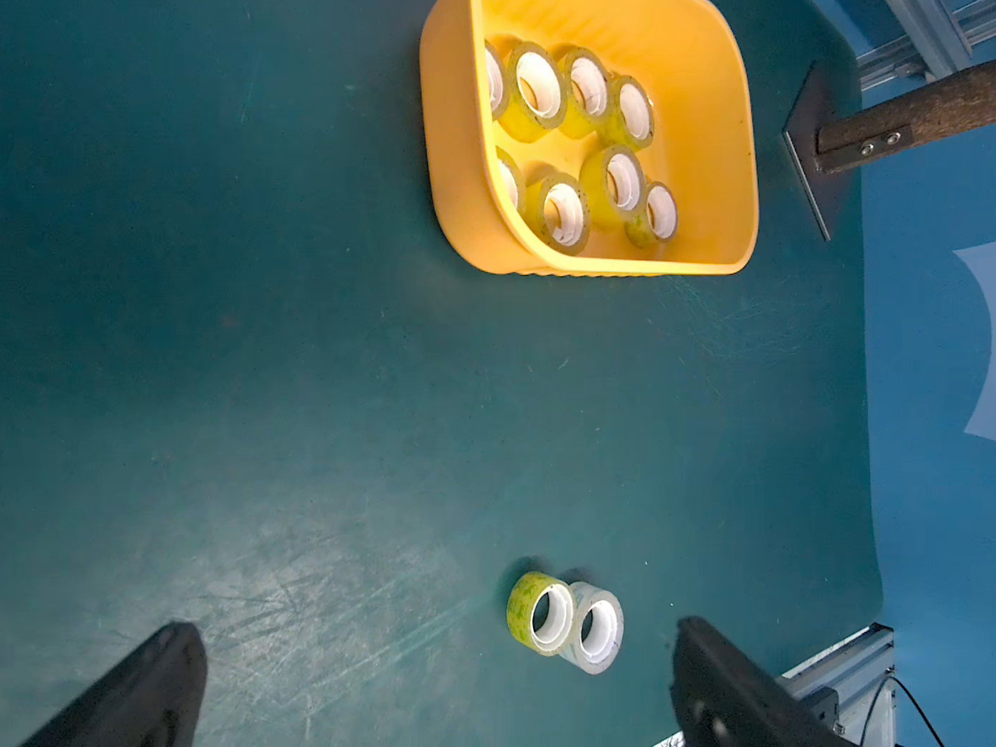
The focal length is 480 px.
Estimate the straight-line distance from the gripper tips to the tape roll @ [534, 588]. In cm, please. Reply in plain English.
Answer:
Approximately 20.0 cm.
Estimate the straight-line distance from the gripper tips to the yellowish roll @ [586, 94]. In cm, please. Reply in plain English.
Answer:
Approximately 31.6 cm.
